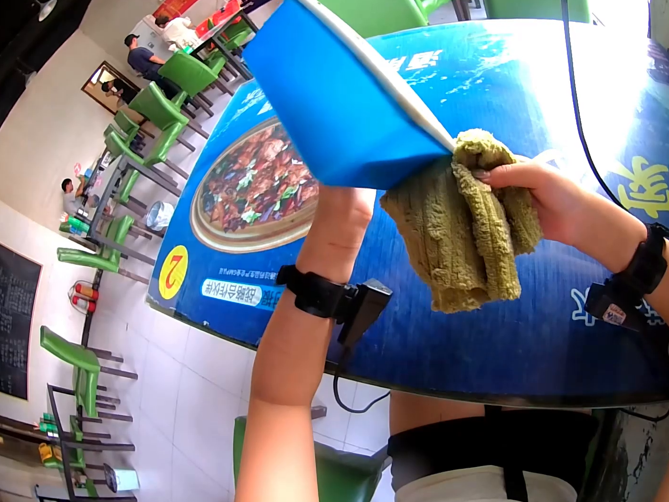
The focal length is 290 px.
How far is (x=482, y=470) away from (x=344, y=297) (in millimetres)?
346

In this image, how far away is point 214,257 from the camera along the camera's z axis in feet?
1.685

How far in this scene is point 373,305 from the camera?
28.3 cm

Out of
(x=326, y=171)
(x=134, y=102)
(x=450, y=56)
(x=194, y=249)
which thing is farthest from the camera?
(x=134, y=102)

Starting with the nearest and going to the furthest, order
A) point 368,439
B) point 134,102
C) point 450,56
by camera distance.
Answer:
point 450,56
point 368,439
point 134,102

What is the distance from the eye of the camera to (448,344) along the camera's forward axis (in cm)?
27.3

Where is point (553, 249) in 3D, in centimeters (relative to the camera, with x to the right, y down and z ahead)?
(23.2, -0.3, 24.9)

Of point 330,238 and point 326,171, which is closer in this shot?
point 326,171

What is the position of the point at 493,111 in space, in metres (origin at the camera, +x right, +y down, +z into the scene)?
(0.227, -0.207, 0.345)

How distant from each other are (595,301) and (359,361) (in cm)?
25.6

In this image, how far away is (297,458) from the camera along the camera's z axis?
237mm

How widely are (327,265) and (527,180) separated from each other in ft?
0.613

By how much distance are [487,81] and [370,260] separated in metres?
0.356

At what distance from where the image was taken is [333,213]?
0.260 meters

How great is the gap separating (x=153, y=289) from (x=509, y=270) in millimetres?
706

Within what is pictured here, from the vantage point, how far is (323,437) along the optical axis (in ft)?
3.405

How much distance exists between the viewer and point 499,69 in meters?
0.368

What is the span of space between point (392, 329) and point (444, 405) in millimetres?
243

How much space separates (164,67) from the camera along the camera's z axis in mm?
2015

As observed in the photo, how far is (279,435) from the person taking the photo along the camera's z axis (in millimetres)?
252

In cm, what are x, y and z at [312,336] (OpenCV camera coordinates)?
(-2.3, 8.4, 28.1)

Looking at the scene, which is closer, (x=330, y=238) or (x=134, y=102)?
(x=330, y=238)
